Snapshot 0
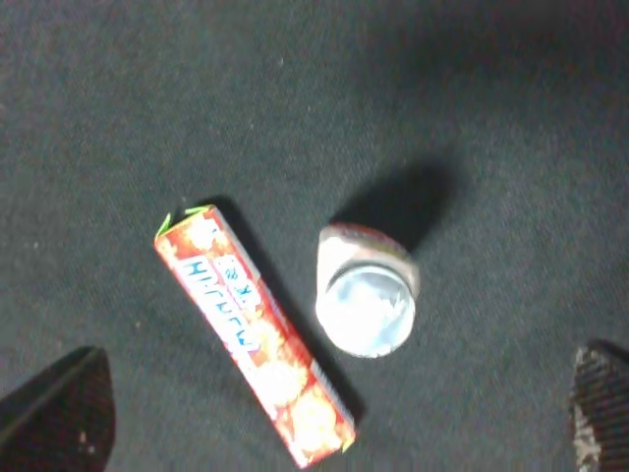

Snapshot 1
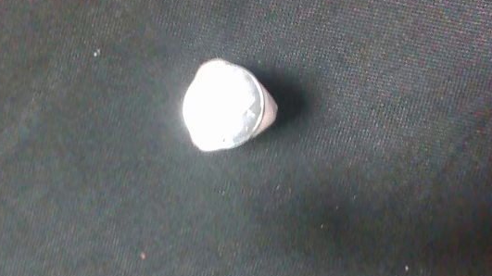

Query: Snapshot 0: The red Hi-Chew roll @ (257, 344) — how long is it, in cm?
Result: 12.7 centimetres, roughly.
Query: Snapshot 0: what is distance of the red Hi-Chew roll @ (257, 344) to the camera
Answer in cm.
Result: It's roughly 26.7 centimetres from the lens.
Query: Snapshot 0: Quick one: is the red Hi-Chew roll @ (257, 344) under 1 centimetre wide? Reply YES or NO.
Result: NO
